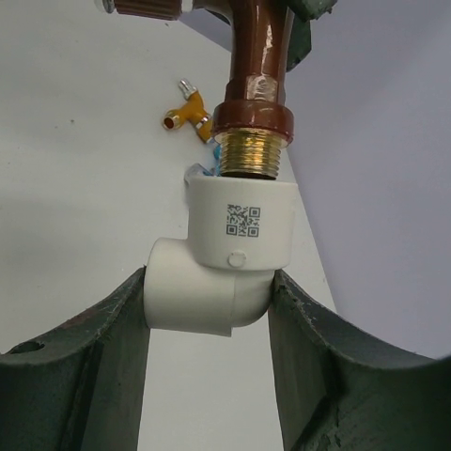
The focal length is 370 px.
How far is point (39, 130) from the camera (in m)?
0.381
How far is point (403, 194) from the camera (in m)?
0.630
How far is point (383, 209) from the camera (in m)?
0.652
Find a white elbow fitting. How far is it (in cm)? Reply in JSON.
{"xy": [208, 281], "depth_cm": 12.0}
